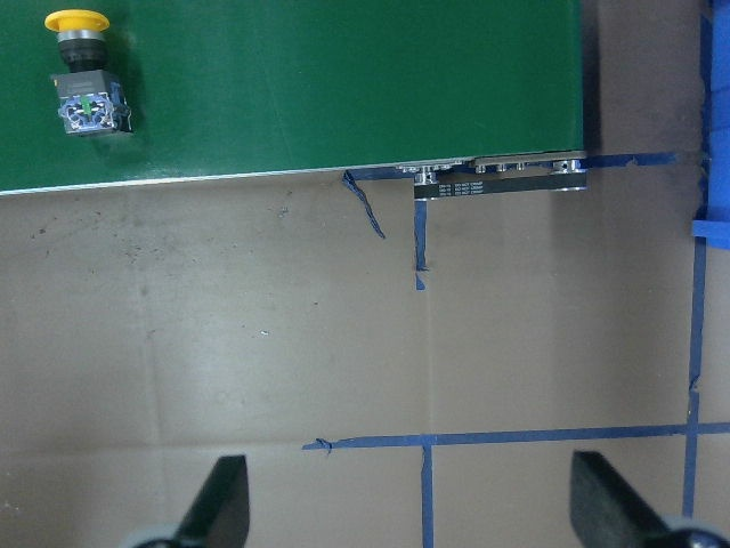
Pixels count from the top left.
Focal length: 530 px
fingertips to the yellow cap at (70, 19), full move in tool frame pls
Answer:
Left 21.3 centimeters, then up 20.6 centimeters, then forward 21.9 centimeters.
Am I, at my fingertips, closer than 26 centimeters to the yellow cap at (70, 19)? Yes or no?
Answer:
No.
